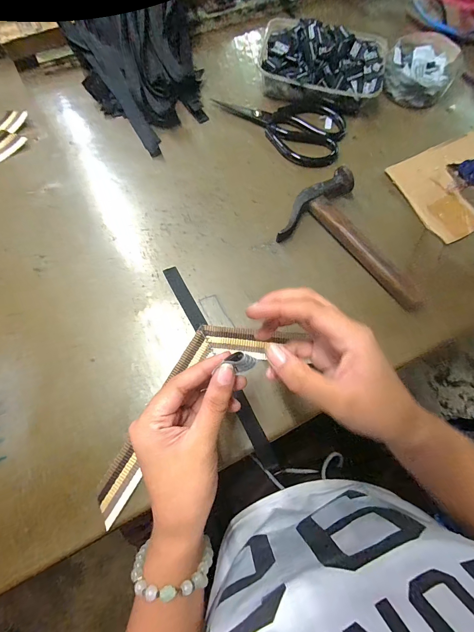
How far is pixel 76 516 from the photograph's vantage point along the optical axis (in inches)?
11.12

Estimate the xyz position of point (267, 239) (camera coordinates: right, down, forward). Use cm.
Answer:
(3.7, -9.4, 37.4)

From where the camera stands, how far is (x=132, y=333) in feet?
1.101

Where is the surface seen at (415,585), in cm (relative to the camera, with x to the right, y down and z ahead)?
(11.2, 16.9, 19.2)

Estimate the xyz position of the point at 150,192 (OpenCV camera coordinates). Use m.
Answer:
(-0.111, -0.159, 0.392)

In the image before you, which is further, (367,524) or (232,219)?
(232,219)

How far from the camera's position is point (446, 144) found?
0.429 m

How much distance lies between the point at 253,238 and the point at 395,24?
49.4 centimetres

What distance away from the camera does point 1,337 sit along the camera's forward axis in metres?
0.330

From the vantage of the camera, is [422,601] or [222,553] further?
[222,553]

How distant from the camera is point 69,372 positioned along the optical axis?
322 millimetres

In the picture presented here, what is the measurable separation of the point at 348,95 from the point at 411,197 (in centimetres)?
16.4

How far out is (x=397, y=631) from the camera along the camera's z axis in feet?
0.582

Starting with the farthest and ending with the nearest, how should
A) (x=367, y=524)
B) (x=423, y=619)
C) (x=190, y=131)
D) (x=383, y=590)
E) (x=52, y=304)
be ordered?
1. (x=190, y=131)
2. (x=52, y=304)
3. (x=367, y=524)
4. (x=383, y=590)
5. (x=423, y=619)

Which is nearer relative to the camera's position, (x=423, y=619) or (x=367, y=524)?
(x=423, y=619)

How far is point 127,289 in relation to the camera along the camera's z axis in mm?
351

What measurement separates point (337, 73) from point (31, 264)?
462mm

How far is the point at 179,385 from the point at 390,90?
0.513 metres

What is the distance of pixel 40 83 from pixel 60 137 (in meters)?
0.109

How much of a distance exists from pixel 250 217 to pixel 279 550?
357mm

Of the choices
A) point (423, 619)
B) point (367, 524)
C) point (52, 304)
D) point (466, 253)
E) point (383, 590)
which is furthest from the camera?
point (466, 253)

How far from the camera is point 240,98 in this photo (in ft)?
1.451

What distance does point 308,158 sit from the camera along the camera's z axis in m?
0.414
